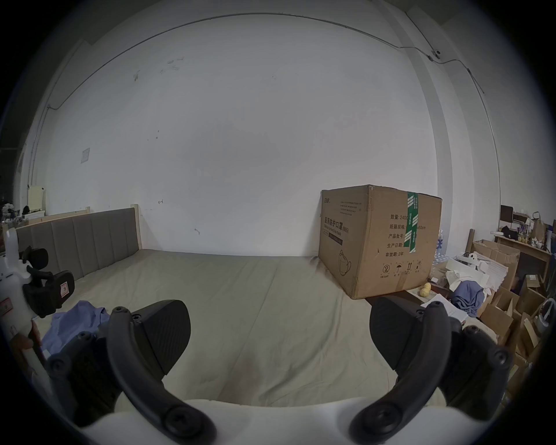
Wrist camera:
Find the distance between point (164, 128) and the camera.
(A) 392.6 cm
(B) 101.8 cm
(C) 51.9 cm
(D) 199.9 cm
B

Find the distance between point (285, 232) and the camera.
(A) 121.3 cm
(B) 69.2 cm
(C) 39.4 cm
A

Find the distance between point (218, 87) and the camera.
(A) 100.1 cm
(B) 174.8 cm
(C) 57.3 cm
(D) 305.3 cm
A

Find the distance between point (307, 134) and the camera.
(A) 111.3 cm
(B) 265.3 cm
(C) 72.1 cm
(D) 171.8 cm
A

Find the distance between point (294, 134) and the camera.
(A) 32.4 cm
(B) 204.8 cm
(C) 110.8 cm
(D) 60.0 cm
C

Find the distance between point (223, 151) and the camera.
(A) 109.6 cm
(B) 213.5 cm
A

